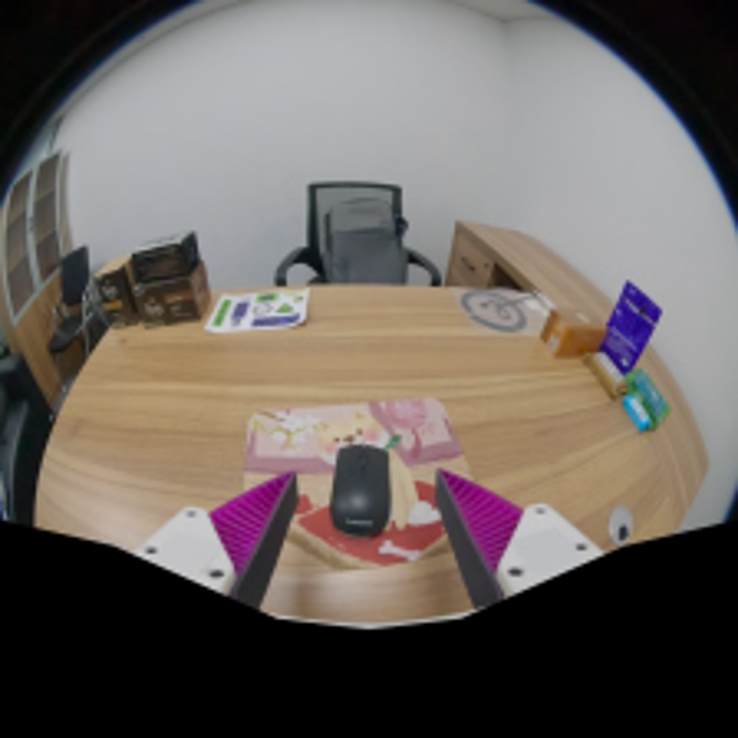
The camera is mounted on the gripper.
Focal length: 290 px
Point (456, 140) and point (522, 281): which is further from the camera? Reply in plain English.
Between point (456, 140) and point (522, 281), the greater distance from the camera belongs to point (456, 140).
Which one is more distant from the lens: point (439, 212) or point (370, 403)? Reply in plain English.
Given point (439, 212) and point (370, 403), the farther one from the lens is point (439, 212).
How far is point (469, 377) from where the picture was taken? Reply in plain English.
Along the camera's viewing axis, point (469, 377) is 17.0 inches out.
Is point (334, 212) more than 20 inches from where the picture was taken? (yes/no)
yes
